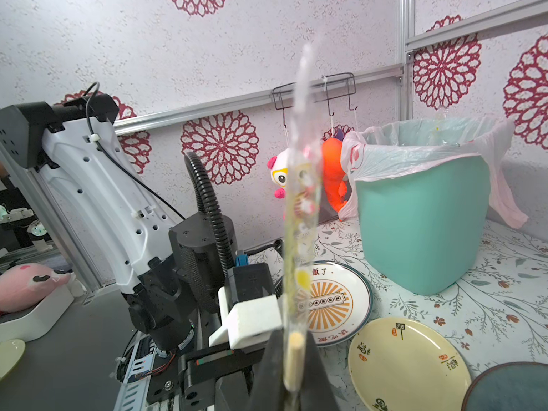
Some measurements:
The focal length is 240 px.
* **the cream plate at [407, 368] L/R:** Right.
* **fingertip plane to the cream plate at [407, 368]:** 150 millimeters.
